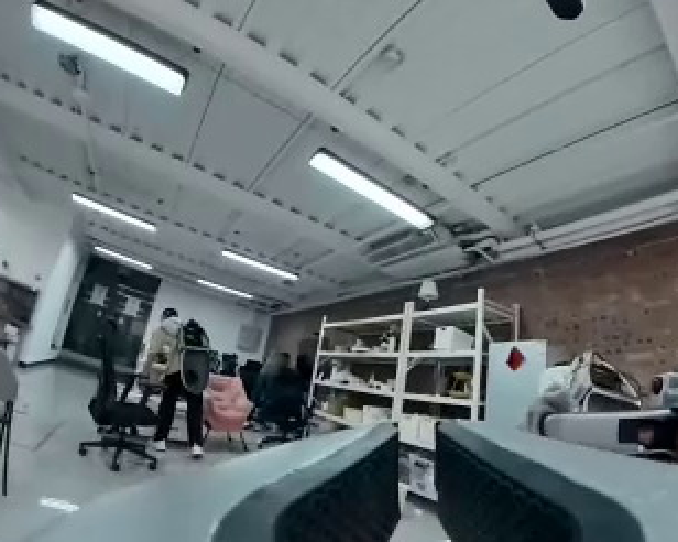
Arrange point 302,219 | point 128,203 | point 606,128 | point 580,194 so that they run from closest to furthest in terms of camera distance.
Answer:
point 606,128 → point 580,194 → point 302,219 → point 128,203

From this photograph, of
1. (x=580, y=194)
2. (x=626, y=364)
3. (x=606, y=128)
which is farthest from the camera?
(x=580, y=194)

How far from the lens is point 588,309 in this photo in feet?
8.063

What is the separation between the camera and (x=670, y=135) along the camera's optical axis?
62.16 inches

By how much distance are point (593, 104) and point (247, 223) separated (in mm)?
4387

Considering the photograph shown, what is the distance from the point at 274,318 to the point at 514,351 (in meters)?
4.891

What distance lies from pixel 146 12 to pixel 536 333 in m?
4.038

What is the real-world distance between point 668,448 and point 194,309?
6163mm

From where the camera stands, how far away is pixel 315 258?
218.11 inches

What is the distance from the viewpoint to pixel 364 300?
5485 millimetres

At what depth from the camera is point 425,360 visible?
11.546ft

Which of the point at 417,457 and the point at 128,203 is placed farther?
the point at 128,203

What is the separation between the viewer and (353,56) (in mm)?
1943

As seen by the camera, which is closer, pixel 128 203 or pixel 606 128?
pixel 606 128

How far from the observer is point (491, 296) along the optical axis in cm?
348.4

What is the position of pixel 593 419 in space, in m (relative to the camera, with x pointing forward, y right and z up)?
(0.192, 0.185, -0.117)

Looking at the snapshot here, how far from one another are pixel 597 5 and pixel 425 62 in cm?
107.4

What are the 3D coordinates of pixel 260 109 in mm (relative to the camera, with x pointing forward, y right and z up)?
(2616, -680, 1320)

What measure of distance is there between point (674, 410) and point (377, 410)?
3.801 meters

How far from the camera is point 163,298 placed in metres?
5.515

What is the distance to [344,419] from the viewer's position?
159.46 inches

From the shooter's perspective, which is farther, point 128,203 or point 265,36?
point 128,203

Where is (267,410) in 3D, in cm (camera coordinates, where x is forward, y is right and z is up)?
(477.6, -109.1, -203.8)
